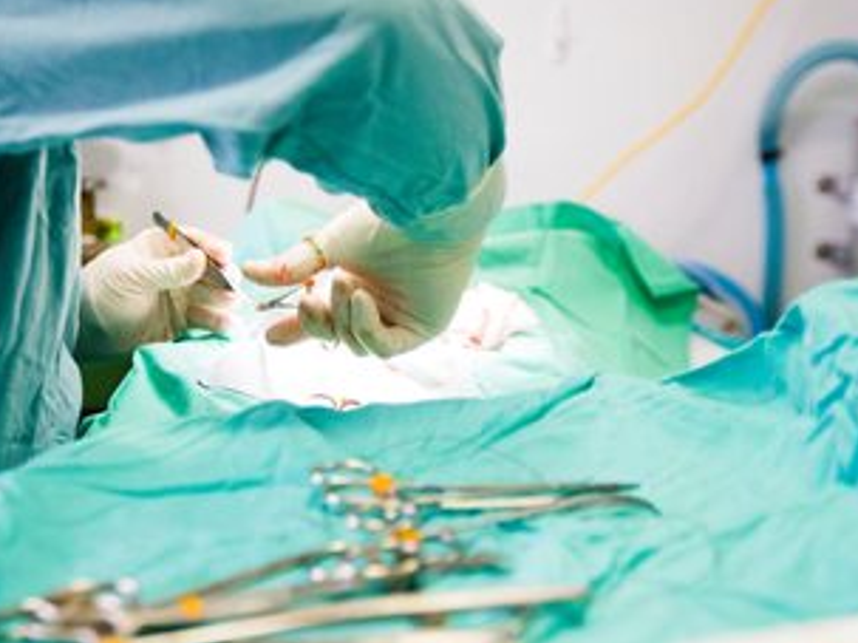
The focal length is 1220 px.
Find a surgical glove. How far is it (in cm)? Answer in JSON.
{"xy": [383, 273], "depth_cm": 72.3}
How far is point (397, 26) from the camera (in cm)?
47.6
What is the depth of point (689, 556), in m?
0.462
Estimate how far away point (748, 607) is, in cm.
43.2
